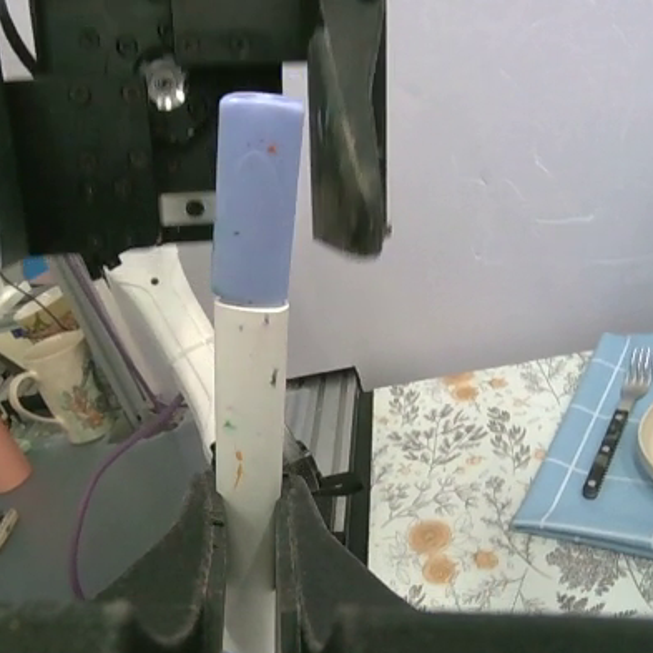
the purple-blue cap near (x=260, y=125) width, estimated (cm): 1.2
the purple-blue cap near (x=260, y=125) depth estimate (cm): 9.7
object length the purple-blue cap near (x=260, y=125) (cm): 3.2
